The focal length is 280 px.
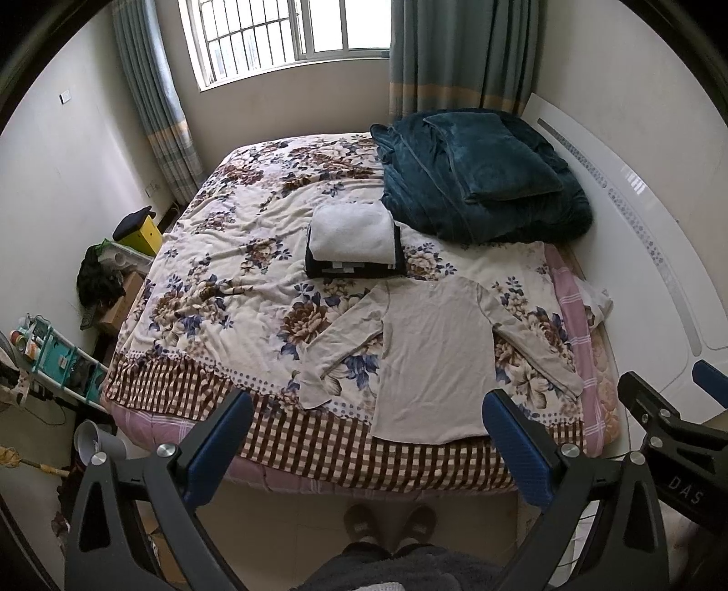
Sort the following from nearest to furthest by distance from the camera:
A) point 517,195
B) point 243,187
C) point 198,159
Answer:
1. point 517,195
2. point 243,187
3. point 198,159

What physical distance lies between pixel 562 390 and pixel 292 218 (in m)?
1.19

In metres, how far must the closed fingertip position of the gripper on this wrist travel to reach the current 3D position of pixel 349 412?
0.60

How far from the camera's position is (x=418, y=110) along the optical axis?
1.44 meters

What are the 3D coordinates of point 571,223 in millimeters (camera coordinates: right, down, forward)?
(853, -347, 874)

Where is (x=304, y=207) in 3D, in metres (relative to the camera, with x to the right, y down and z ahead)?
(-0.268, -0.445, 1.161)

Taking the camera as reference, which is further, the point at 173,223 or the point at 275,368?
the point at 173,223

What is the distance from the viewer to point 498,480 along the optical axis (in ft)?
1.82

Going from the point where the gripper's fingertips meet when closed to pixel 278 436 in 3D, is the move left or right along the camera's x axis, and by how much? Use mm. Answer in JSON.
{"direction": "left", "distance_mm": 225}

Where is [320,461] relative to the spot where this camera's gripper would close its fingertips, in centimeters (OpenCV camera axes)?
(-11.0, 34.6, 47.9)

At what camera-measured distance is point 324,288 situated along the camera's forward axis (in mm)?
924

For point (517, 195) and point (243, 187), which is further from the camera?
point (243, 187)

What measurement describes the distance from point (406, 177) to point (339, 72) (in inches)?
43.65

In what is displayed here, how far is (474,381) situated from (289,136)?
6.859 feet

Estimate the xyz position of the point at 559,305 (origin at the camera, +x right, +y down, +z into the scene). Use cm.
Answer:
(69.4, -1.0, 81.6)

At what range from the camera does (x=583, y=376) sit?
64.2 cm

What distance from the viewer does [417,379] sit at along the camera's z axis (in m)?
0.72

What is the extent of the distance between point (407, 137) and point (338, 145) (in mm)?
482

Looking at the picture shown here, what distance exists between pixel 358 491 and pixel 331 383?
30.9 centimetres

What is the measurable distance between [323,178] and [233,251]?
0.59 m

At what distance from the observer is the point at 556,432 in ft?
1.91

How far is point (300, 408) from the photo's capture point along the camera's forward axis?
0.69 m

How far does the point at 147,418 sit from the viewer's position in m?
0.65

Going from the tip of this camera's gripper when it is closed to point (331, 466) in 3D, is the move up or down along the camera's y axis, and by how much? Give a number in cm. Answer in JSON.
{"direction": "down", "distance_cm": 35.6}

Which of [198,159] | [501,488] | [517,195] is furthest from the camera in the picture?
[198,159]

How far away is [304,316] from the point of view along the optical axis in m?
0.87

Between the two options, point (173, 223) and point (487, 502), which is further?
point (173, 223)
